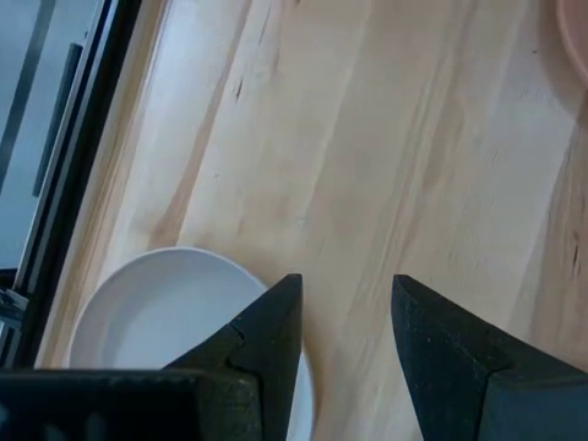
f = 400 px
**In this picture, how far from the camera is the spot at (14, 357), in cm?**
31.7 cm

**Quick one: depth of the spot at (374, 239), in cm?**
24.6 cm

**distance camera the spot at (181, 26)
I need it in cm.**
30.4 cm

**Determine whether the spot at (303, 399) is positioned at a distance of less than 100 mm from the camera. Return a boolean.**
false

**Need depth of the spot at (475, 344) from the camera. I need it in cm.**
6.5 cm

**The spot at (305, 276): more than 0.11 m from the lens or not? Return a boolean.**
true

